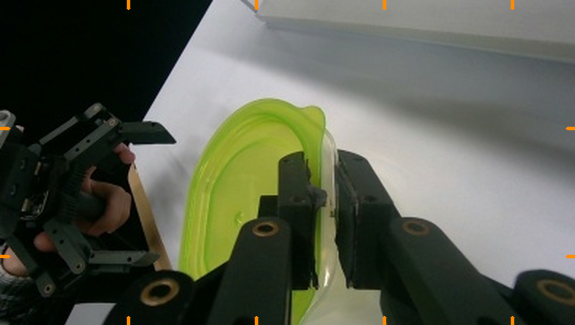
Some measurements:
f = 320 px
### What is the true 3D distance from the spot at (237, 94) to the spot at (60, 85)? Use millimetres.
651 mm

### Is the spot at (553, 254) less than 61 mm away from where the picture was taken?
No

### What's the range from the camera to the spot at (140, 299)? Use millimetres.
55 mm

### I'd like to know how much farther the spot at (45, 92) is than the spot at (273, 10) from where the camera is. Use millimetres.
443 mm

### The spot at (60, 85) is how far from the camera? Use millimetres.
735 mm

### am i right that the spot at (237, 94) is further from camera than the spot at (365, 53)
Yes

